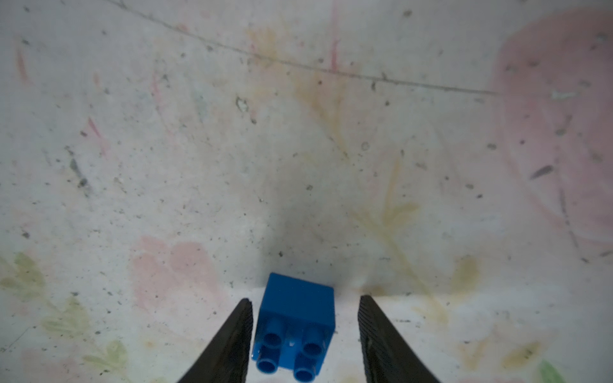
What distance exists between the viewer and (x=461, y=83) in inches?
2.79

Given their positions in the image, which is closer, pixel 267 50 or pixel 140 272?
pixel 267 50

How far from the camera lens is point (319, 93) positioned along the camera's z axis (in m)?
0.075

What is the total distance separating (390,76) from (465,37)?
2.4 centimetres

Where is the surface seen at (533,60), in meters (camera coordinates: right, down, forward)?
(0.072, -0.037, 0.067)

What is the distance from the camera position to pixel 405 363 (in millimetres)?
60

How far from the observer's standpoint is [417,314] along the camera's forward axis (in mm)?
105

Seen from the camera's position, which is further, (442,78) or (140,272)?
(140,272)

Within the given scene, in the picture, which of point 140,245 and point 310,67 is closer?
point 310,67

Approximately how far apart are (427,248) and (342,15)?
0.293 ft

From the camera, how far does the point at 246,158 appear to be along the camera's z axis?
3.37 inches

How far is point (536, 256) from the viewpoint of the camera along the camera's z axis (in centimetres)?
8.9

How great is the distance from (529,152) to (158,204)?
0.148 meters

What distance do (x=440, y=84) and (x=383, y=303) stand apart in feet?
0.299

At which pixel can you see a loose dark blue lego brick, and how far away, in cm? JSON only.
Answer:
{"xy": [295, 321], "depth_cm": 8.7}

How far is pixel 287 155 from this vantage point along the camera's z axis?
0.275 feet

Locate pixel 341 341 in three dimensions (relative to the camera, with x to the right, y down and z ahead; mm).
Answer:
(20, 78, 116)

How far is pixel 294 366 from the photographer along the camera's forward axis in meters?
0.091
